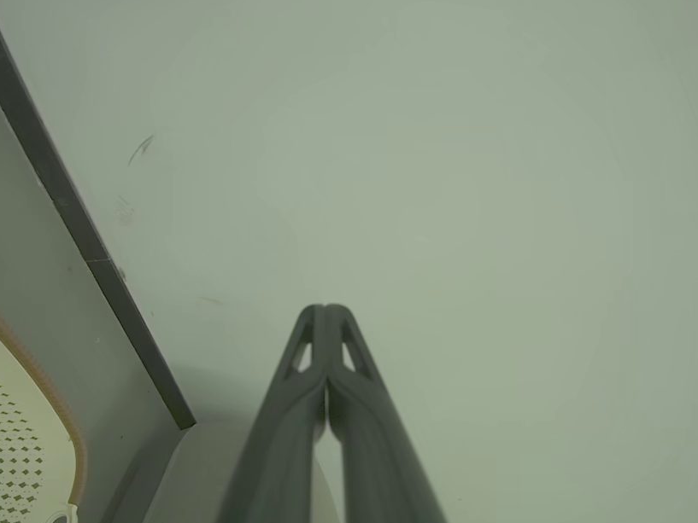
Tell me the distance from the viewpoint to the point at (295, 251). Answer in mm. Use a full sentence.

From the lens, the point at (295, 251) is about 657 millimetres away.

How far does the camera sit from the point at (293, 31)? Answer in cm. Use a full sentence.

The point at (293, 31) appears at a camera distance of 49.6 centimetres.

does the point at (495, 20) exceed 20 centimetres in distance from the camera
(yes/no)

Yes

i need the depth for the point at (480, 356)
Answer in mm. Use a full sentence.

Measured from the camera, the point at (480, 356) is 719 millimetres away.

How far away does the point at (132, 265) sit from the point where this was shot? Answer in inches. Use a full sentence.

The point at (132, 265) sits 28.0 inches from the camera.

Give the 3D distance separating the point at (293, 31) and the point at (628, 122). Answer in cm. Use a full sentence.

A string stretched from the point at (293, 31) to the point at (628, 122) would measure 40.7 centimetres.

